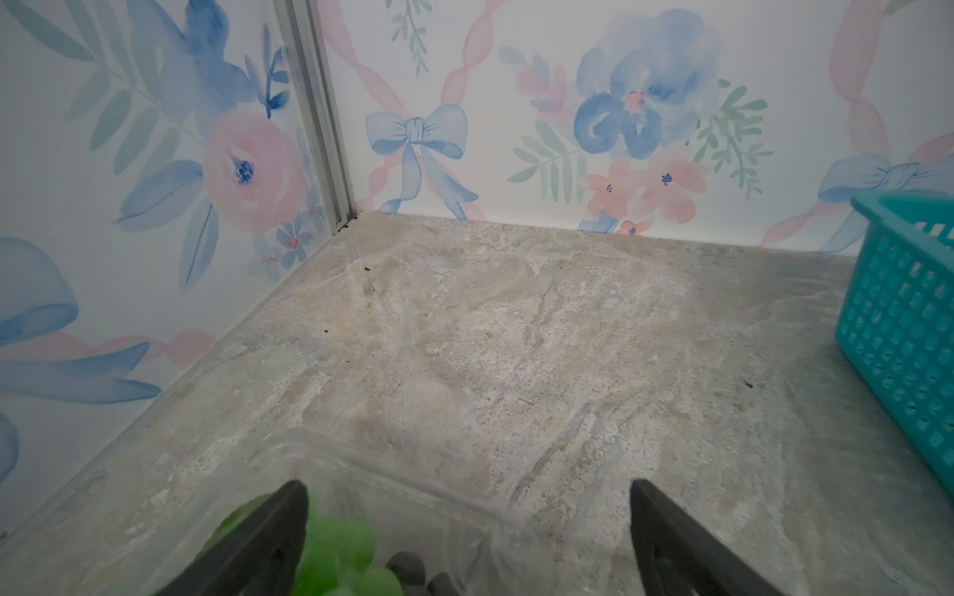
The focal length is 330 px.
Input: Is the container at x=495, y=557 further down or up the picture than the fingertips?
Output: Down
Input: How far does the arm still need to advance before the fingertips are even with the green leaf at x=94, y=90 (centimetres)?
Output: 21.7 centimetres
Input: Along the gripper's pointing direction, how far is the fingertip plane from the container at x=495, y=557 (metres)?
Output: 0.032 metres
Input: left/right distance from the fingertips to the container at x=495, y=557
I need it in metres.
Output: 0.012 metres to the right
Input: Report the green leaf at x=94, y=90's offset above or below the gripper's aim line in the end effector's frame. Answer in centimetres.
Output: 10.9 centimetres up
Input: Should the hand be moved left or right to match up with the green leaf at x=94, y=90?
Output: Left
